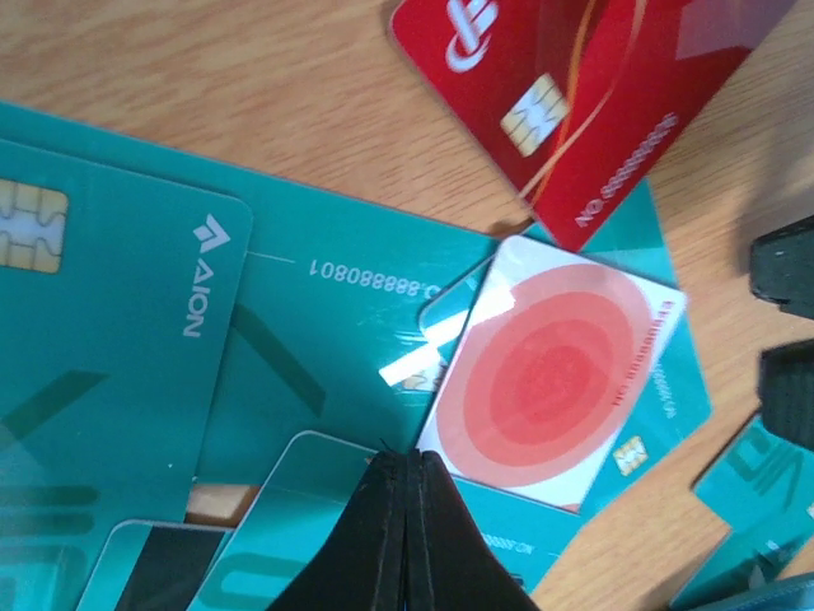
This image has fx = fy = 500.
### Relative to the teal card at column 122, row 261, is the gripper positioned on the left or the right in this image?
right

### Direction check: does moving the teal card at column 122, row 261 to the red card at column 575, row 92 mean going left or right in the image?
right

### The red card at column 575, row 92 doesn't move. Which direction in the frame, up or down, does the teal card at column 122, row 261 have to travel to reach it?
up

